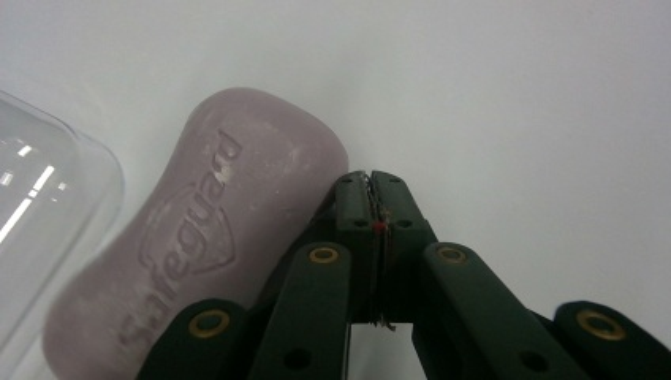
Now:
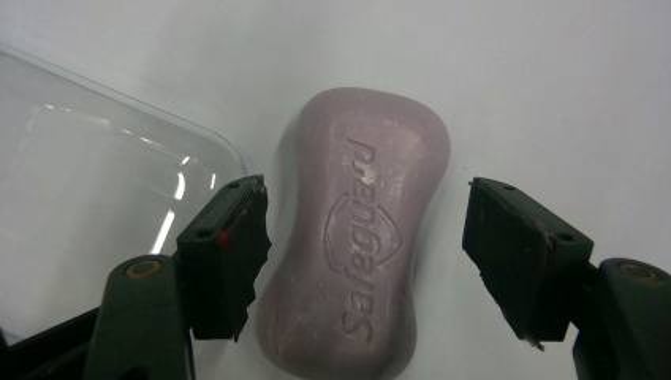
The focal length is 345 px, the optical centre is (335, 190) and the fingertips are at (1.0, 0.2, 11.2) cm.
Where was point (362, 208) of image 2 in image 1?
[202, 205]
